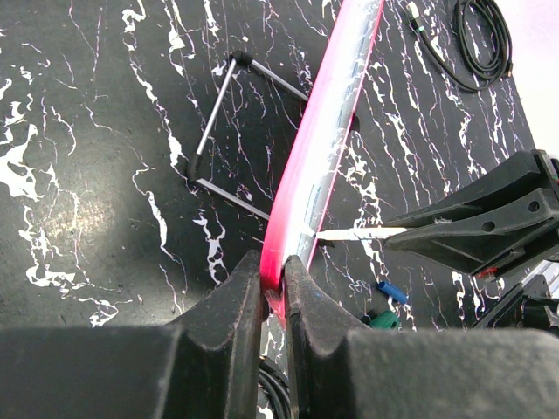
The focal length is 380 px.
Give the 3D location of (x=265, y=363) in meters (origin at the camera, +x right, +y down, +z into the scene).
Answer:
(-0.013, 0.145, 0.354)

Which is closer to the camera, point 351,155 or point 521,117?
point 351,155

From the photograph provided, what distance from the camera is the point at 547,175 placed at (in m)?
0.262

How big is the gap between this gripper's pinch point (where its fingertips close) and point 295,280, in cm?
4.3

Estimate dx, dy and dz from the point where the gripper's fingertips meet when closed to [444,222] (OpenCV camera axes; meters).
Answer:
(0.136, -0.009, 0.155)

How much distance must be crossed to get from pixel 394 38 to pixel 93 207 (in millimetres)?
471

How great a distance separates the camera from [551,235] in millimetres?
263

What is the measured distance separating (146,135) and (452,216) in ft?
0.882

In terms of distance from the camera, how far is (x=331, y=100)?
0.123 m

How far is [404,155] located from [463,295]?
0.729 feet

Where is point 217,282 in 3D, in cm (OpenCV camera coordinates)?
(-5.7, 6.7, 34.7)

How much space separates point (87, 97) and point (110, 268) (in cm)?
14.2

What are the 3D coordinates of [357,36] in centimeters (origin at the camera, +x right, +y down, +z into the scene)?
(2.8, -6.3, 13.7)

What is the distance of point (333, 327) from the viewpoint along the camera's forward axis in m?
0.075

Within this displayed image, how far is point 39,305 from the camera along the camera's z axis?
0.886 feet

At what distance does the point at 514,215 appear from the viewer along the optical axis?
0.265 metres

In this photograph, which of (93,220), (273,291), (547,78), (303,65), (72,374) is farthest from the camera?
(547,78)

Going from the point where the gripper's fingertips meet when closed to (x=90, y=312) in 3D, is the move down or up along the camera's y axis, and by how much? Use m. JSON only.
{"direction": "down", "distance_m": 0.060}

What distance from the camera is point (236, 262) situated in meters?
0.361

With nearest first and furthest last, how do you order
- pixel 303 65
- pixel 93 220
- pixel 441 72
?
pixel 93 220 → pixel 303 65 → pixel 441 72

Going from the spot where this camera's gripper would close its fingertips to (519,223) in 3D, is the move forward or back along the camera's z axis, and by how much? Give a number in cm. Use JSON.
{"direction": "forward", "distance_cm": 11.0}

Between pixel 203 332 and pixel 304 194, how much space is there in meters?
0.054

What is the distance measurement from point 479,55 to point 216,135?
22.27 inches

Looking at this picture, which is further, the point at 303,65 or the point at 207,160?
the point at 303,65

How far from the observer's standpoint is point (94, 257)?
0.294 meters

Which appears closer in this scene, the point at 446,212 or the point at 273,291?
the point at 273,291

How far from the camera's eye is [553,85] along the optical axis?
724 mm
